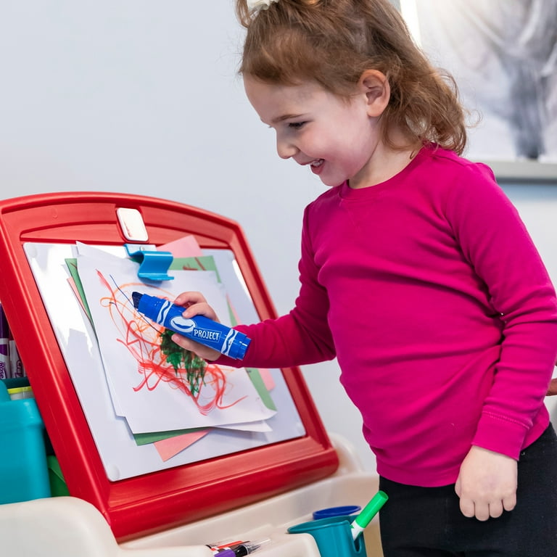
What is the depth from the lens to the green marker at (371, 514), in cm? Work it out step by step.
Edges: (385, 492), (351, 534)
True span across the line of sight ≈ 4.9 cm
Span in the image = √((385 − 351)² + (534 − 492)²) = 54 px
Focal length ≈ 750 px
Distance from the camera = focal length × true span / span in the image = 750 × 4.9 / 54 = 68.1 cm
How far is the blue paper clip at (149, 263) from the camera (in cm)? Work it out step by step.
Edges: (128, 256), (173, 256)
True span across the line of sight ≈ 4.9 cm
Span in the image = 173 − 128 = 45 px
Distance from the camera = focal length × true span / span in the image = 750 × 4.9 / 45 = 81.7 cm
